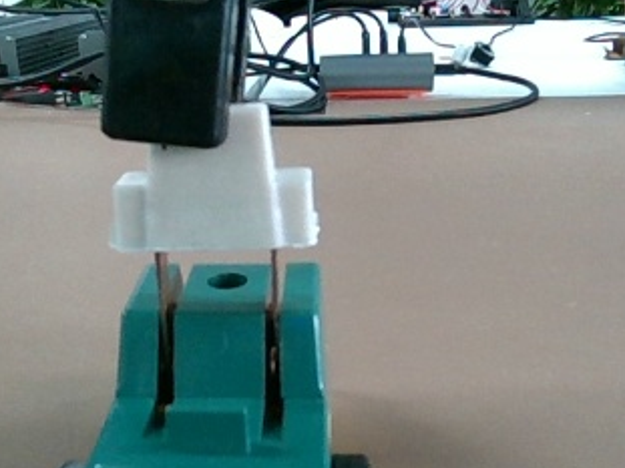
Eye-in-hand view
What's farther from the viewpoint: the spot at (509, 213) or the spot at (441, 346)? The spot at (509, 213)
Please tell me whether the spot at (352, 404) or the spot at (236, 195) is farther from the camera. The spot at (352, 404)
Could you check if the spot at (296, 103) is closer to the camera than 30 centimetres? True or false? False
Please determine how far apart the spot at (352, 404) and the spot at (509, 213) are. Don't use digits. Seventeen centimetres
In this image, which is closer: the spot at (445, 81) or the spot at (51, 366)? The spot at (51, 366)
